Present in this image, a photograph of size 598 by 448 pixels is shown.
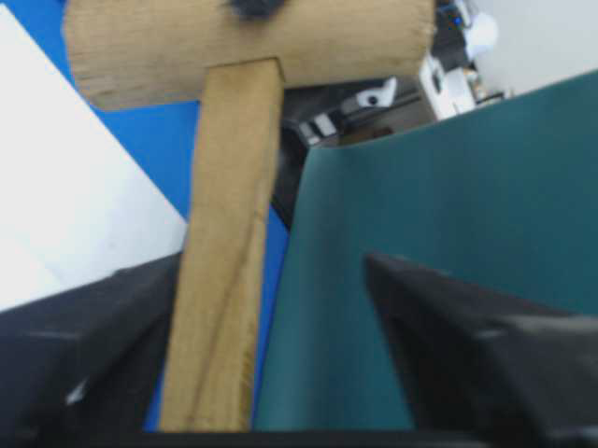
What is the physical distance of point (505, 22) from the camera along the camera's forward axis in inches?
64.03

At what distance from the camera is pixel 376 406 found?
0.480 metres

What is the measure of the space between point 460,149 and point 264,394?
0.988ft

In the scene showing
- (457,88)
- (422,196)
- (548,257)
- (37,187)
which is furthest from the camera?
(457,88)

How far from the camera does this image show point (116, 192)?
0.458 meters

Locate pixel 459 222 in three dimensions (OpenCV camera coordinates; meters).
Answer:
(0.147, -0.009, 0.544)

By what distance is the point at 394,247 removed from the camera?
565 millimetres

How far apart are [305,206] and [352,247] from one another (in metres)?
0.102

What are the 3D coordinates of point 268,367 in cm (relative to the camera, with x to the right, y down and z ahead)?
(-2.4, 12.4, 55.8)

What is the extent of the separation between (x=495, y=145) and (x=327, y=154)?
20.8cm

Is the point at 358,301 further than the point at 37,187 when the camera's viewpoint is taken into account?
Yes

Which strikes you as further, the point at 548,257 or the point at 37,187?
the point at 548,257

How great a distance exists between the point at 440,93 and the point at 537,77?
0.624 m

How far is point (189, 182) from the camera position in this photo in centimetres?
55.2

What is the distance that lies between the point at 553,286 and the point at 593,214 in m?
0.072

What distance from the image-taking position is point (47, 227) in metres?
0.389

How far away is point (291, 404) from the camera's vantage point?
0.524 m

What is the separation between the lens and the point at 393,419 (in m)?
0.465

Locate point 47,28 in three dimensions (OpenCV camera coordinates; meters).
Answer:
(-0.182, -0.150, 0.446)

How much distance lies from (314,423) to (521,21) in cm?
145.1

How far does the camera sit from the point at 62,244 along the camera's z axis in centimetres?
39.6

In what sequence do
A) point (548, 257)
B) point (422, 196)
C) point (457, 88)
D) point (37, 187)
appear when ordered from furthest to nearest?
point (457, 88) → point (422, 196) → point (548, 257) → point (37, 187)

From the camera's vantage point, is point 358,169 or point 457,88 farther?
point 457,88
